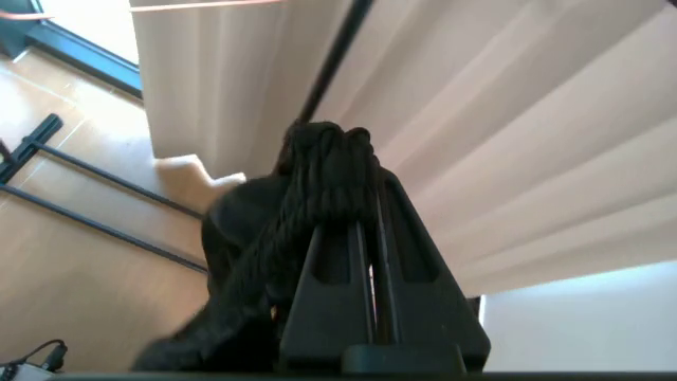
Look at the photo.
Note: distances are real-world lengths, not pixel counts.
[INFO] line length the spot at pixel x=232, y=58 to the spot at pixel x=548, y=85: 650 mm
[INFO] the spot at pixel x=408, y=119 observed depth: 769 mm
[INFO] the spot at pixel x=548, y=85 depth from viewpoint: 605 mm
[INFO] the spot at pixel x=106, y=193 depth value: 1174 mm
